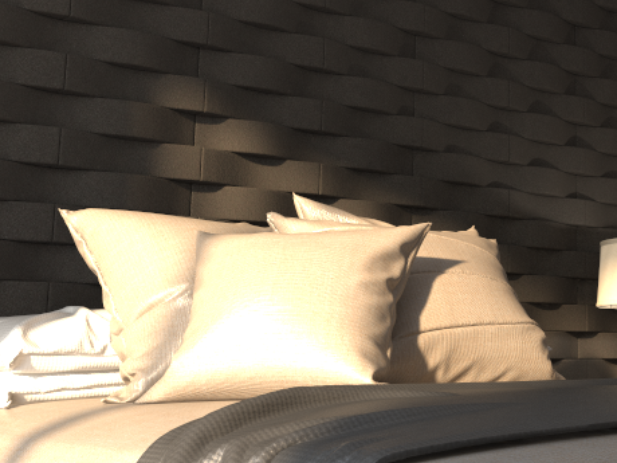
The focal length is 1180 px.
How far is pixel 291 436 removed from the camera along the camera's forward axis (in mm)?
1629

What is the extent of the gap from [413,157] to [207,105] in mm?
795

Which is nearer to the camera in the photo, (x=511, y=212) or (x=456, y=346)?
(x=456, y=346)

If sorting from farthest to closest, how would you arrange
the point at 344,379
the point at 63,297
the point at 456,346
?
1. the point at 63,297
2. the point at 456,346
3. the point at 344,379

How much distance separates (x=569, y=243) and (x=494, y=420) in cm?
285

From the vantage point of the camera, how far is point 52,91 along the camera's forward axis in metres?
3.33

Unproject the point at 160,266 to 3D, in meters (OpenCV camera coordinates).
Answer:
(-0.31, 0.07, 2.74)

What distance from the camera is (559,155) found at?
4.36 meters

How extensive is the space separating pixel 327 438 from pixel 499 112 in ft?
9.11

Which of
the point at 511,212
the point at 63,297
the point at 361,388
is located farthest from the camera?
the point at 511,212

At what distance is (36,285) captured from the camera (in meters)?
3.23

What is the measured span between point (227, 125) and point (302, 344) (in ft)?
4.46

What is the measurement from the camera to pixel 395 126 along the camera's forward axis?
392cm

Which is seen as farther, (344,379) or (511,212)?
(511,212)

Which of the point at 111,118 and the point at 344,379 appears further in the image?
the point at 111,118

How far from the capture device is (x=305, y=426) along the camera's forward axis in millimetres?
1721

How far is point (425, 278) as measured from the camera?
268cm

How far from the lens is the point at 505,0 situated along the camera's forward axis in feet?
13.9

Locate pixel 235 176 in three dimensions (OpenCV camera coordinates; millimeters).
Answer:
(-206, -163, 3588)

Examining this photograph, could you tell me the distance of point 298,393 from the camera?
6.26 ft

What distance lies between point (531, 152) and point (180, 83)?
1412 mm

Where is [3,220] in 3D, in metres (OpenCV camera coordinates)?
(-0.74, -0.03, 3.21)

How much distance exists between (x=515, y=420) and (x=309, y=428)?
0.28 metres
